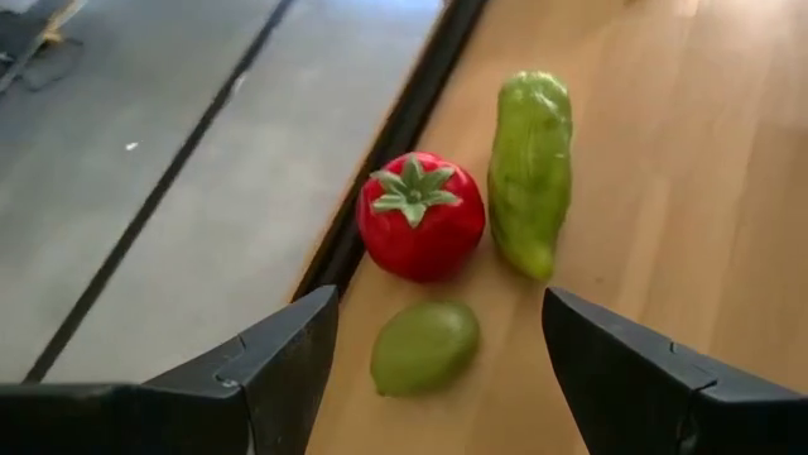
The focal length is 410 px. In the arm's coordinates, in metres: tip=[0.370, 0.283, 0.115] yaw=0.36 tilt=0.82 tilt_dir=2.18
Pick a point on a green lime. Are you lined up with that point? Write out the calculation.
Green lime: pixel (427, 340)
Where the gripper would land if lowered vertically: (485, 363)
Error right in the picture ≈ -0.023 m
Error up in the picture ≈ 0.005 m
Picture right, in the arm's axes = (cos(yaw), sin(yaw)) = (cos(0.36), sin(0.36)) = (0.936, 0.352)
Picture up, in the arm's axes = (-sin(yaw), cos(yaw)) = (-0.352, 0.936)
Move = error right * picture right + error up * picture up = -0.023 * (0.936, 0.352) + 0.005 * (-0.352, 0.936) = (-0.023, -0.003) m
New position = tip + move = (0.370, 0.283) + (-0.023, -0.003) = (0.347, 0.280) m
Length of the move = sqrt((-0.023)^2 + (-0.003)^2) = 0.023 m
Lined up (within 0.02 m)? 0.023 >= 0.02, so no
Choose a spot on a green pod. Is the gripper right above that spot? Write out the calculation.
Green pod: pixel (532, 166)
Where the gripper would land if lowered vertically: (485, 363)
Error right in the picture ≈ 0.035 m
Error up in the picture ≈ 0.090 m
Picture right, in the arm's axes = (cos(yaw), sin(yaw)) = (cos(0.36), sin(0.36)) = (0.936, 0.352)
Picture up, in the arm's axes = (-sin(yaw), cos(yaw)) = (-0.352, 0.936)
Move = error right * picture right + error up * picture up = 0.035 * (0.936, 0.352) + 0.090 * (-0.352, 0.936) = (0.001, 0.097) m
New position = tip + move = (0.370, 0.283) + (0.001, 0.097) = (0.371, 0.380) m
Length of the move = sqrt(0.001^2 + 0.097^2) = 0.097 m
Lined up (within 0.02 m)? 0.097 >= 0.02, so no
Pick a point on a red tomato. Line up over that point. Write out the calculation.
Red tomato: pixel (419, 207)
Where the gripper would land if lowered vertically: (485, 363)
Error right in the picture ≈ -0.020 m
Error up in the picture ≈ 0.063 m
Picture right, in the arm's axes = (cos(yaw), sin(yaw)) = (cos(0.36), sin(0.36)) = (0.936, 0.352)
Picture up, in the arm's axes = (-sin(yaw), cos(yaw)) = (-0.352, 0.936)
Move = error right * picture right + error up * picture up = -0.020 * (0.936, 0.352) + 0.063 * (-0.352, 0.936) = (-0.041, 0.052) m
New position = tip + move = (0.370, 0.283) + (-0.041, 0.052) = (0.329, 0.335) m
Length of the move = sqrt((-0.041)^2 + 0.052^2) = 0.066 m
Already lined up (within 0.02 m)? 0.066 >= 0.02, so no
